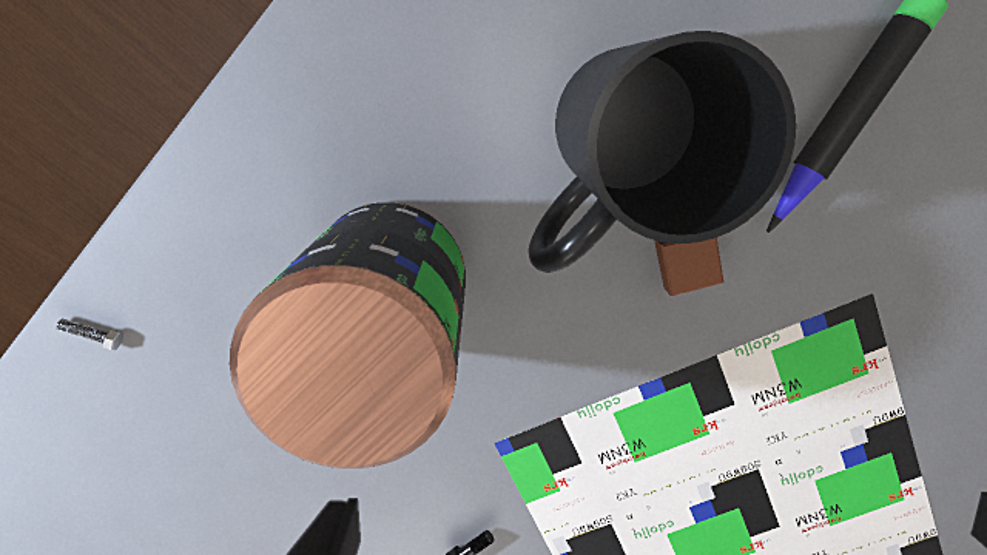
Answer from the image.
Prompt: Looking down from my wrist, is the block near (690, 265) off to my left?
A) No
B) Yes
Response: A

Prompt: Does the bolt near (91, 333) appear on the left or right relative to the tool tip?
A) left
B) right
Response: A

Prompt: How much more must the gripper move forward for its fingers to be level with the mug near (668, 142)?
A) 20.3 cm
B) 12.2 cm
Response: A

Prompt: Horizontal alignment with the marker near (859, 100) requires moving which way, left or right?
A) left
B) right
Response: B

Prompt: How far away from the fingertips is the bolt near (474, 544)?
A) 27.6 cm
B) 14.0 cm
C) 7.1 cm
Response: A

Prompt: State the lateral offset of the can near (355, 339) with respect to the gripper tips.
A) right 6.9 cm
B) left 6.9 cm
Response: B

